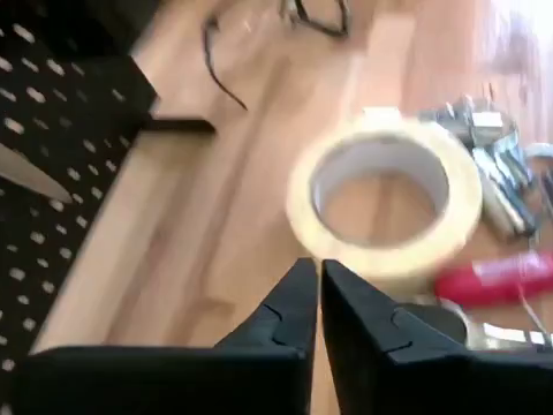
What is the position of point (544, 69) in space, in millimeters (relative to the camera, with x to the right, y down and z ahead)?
(205, -105, 285)

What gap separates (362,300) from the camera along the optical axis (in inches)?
3.00

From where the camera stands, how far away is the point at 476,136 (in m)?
0.262

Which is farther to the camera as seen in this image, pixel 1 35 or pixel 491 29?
pixel 491 29

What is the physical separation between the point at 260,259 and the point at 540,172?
195 millimetres

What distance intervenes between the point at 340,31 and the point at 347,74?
2.35 inches

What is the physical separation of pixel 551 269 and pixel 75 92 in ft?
1.062

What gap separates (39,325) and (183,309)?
9.6 cm

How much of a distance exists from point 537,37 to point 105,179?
369 mm

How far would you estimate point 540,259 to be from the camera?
203mm

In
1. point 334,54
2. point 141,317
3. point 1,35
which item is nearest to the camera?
point 1,35

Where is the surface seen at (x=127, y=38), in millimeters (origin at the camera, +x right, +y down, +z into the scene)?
(-81, -92, 201)

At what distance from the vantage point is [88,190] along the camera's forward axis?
0.282m

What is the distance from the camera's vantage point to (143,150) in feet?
1.147

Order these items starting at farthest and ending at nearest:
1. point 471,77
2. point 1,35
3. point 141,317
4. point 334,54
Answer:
point 334,54
point 471,77
point 141,317
point 1,35

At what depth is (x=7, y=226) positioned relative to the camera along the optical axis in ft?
0.730

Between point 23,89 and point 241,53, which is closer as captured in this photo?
point 23,89

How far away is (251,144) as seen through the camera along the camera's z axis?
31.9cm

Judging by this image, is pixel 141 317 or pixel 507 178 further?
pixel 141 317

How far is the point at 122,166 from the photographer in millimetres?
317

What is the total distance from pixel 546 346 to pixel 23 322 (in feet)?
1.008

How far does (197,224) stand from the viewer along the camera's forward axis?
291 millimetres

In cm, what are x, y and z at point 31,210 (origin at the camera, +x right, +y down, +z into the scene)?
(-15.9, 0.2, 23.8)
